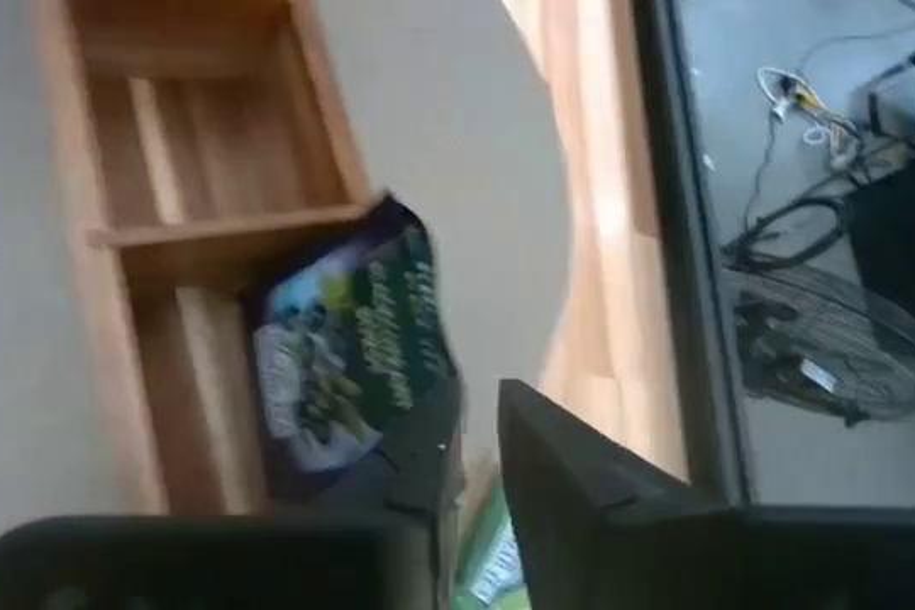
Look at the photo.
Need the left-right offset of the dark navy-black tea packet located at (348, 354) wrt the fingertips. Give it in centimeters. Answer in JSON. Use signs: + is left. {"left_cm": 3.3}
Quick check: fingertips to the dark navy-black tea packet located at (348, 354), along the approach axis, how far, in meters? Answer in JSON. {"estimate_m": 0.032}
